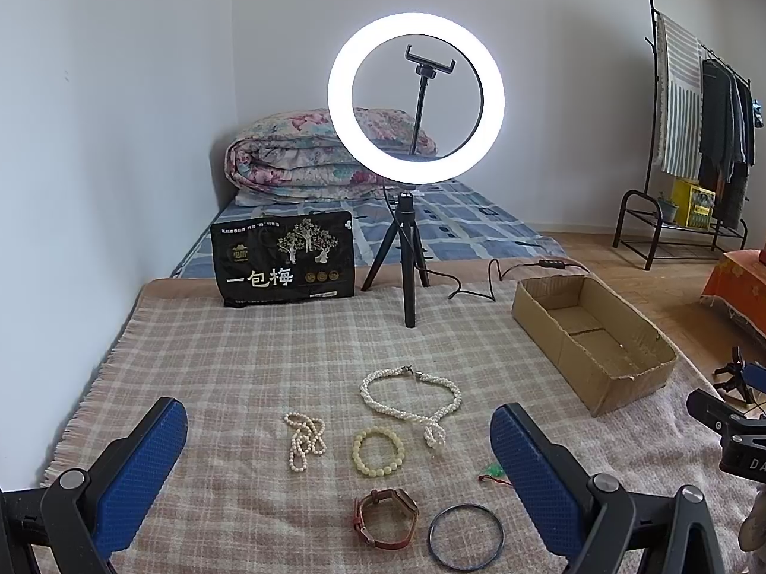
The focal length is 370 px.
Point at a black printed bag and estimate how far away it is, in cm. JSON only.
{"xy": [269, 257], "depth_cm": 59.4}
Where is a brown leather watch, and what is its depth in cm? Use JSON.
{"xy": [375, 496], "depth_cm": 29.3}
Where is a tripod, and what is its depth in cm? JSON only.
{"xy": [405, 217], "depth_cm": 55.1}
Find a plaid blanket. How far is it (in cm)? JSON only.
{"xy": [246, 552], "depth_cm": 25.4}
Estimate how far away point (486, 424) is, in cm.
37.1
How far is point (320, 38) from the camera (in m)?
1.368
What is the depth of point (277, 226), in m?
0.581
